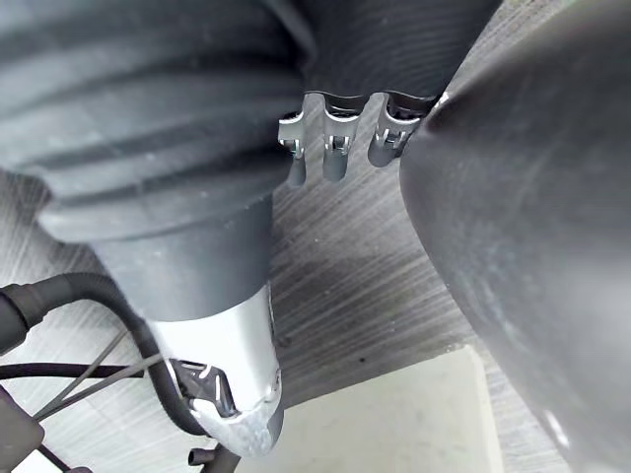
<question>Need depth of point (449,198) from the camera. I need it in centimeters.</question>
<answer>9.9 centimeters</answer>
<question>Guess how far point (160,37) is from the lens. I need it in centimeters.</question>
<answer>3.7 centimeters</answer>
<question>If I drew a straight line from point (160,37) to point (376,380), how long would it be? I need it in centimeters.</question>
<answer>89.8 centimeters</answer>
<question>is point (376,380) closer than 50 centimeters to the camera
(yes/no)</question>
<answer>No</answer>
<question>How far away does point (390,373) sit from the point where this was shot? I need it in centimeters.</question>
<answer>80.4 centimeters</answer>
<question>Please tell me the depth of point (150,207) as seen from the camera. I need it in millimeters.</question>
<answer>44 millimeters</answer>
